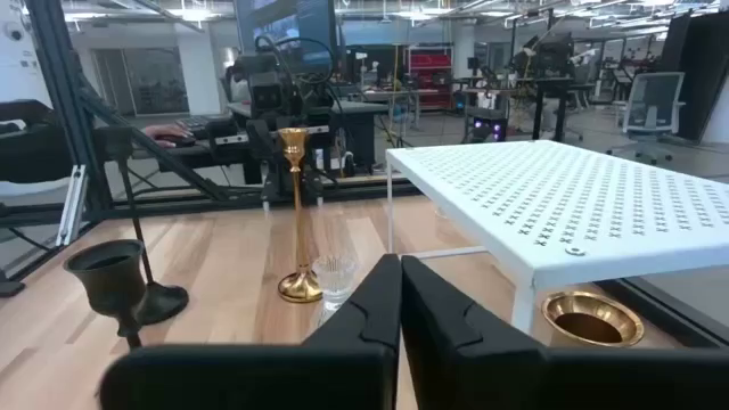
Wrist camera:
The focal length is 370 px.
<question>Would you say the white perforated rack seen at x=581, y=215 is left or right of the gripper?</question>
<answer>Right</answer>
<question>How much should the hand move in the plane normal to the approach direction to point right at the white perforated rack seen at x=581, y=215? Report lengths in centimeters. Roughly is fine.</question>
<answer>Right: 13 cm; down: 3 cm</answer>
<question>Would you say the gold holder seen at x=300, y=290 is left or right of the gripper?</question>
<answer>Left</answer>
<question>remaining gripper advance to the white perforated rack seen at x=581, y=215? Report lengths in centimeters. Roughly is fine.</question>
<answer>About 13 cm</answer>
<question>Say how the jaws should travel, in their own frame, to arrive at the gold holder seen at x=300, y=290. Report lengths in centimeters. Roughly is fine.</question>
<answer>Left: 9 cm; down: 19 cm; forward: 27 cm</answer>
